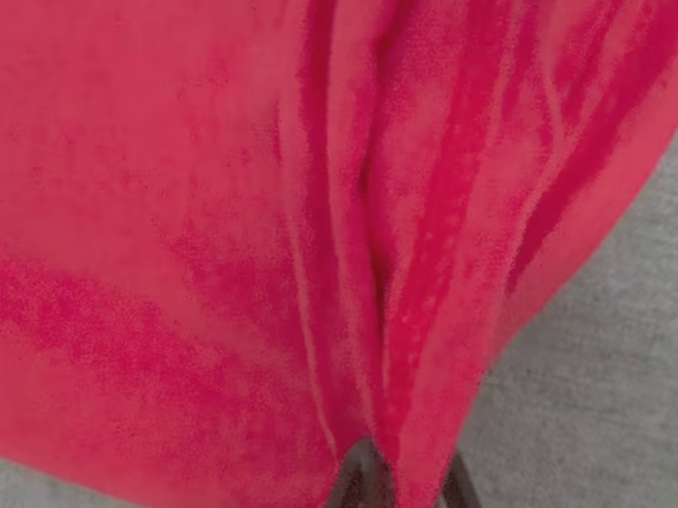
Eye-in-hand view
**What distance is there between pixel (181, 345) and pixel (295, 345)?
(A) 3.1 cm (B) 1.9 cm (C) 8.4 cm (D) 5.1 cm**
(B)

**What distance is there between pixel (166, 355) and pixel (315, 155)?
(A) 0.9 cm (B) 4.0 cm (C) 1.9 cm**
(B)

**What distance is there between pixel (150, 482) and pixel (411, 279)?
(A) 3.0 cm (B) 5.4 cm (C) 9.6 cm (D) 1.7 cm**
(B)

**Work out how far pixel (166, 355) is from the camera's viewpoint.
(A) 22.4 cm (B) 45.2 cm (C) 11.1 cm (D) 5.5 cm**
(C)

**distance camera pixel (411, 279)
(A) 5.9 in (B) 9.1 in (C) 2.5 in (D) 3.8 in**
(D)

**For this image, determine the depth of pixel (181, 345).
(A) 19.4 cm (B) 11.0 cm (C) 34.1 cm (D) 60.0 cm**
(B)

